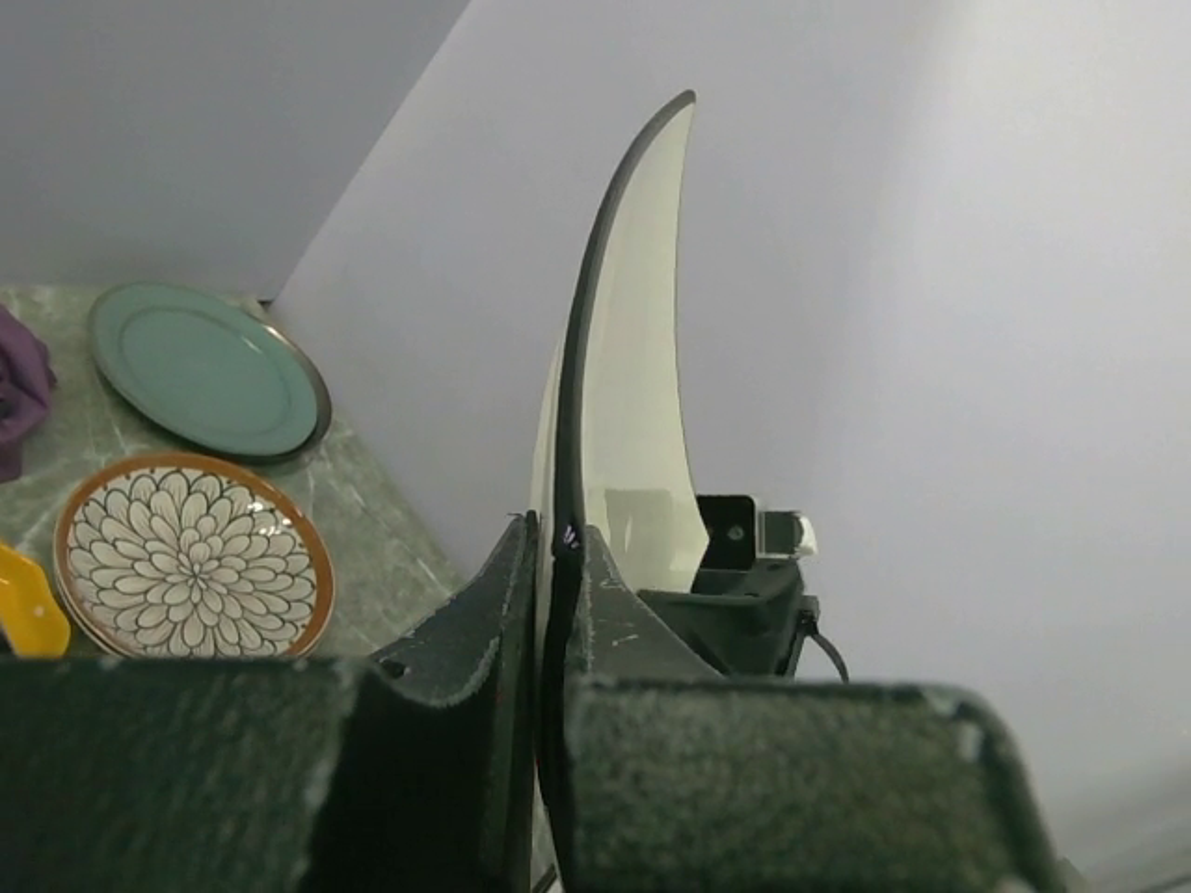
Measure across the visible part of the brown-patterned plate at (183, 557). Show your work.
Physical span ≈ 20.4 cm
Opposite edges: (54, 554), (326, 554)
Span in pixels = 326 − 54 = 272 px
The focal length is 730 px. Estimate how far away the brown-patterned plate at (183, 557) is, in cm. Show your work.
Depth = focal length × physical span / span in pixels = 730 × 20.4 / 272 = 54.7 cm
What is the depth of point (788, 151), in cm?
63.0
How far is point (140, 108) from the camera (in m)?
0.611
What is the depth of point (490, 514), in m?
0.825
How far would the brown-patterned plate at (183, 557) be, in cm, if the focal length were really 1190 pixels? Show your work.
Depth = focal length × physical span / span in pixels = 1190 × 20.4 / 272 = 89.2 cm
